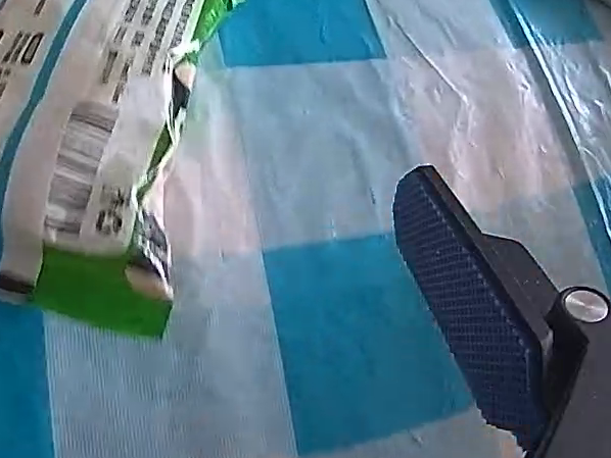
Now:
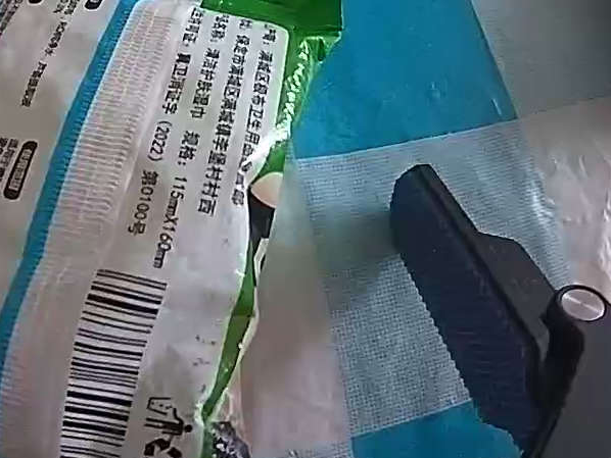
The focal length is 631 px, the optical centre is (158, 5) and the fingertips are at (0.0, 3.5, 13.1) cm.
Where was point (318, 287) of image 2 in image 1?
[238, 148]
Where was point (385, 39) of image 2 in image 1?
[290, 0]
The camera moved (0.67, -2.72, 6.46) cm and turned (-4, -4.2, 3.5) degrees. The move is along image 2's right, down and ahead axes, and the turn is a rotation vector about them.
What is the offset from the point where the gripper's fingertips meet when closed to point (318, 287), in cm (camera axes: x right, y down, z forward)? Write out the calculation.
In image 1: (238, 148)
Lens distortion: too large to triangulate
Depth ~ 10.7 cm
Right of the camera ~ 3.0 cm
Down from the camera ~ 5.3 cm
Offset = (right, down, depth) - fingertips = (3.0, 5.3, 10.7) - (0.0, 3.5, 13.1) = (3.0, 1.8, -2.4) cm
Is that point where the fingertips would close? maybe
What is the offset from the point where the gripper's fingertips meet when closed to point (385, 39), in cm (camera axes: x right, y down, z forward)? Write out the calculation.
In image 1: (290, 0)
Lens distortion: small
With the camera's turn undone = (290, 0) rotated by (4, 4.2, -3.5) degrees = (338, -54)
Disparity in y = -54 - 39 = -93 px
Pixels from centre = -54 - 5 = -59 px
Depth = (focal length * move down - pixels from centre * move ahead) / disparity = (631 * (-2.72) - (-59) * 6.46) / (-93) = (-1716.32 - (-381.14)) / (-93) = -1335.18 / (-93) = 14.4 cm
Right of the camera ~ 5.4 cm
Down from the camera ~ 0.8 cm
Offset = (right, down, depth) - fingertips = (5.4, 0.8, 14.4) - (0.0, 3.5, 13.1) = (5.4, -2.7, 1.3) cm
Is that point where the fingertips would close? no
